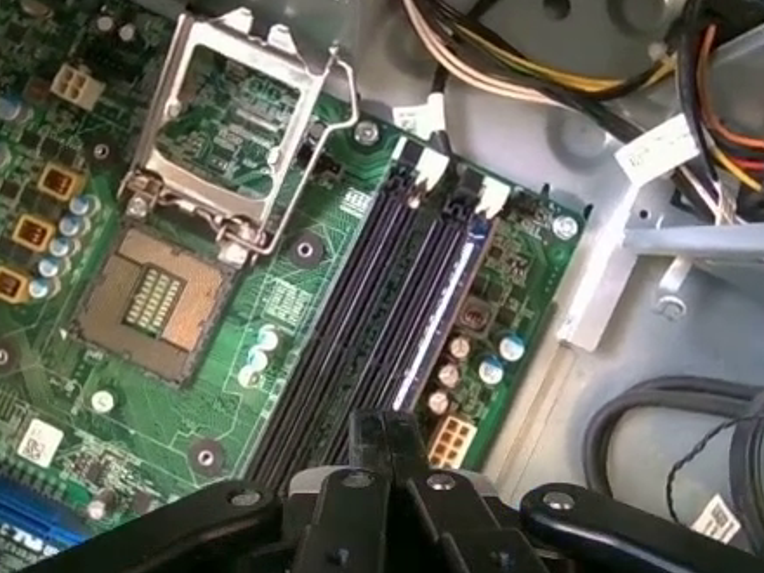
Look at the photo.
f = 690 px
1. If the green motherboard at <75, 349> were pushed directly away from the centre of the photo, which way would it move in the image, left or right?
Options: left | right
left
2. If this photo were placed immediately to the right of another photo, would the square processor socket at <155, 302> be closer to the join than to this photo's outer edge?
Options: no | yes
yes
